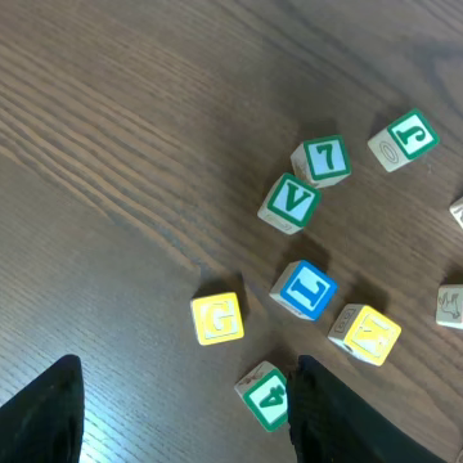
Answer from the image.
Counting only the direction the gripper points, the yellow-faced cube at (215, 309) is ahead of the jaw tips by 0.155 metres.
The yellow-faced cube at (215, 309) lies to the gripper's right.
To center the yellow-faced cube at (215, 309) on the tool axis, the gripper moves 0.021 metres right and 0.095 metres down.
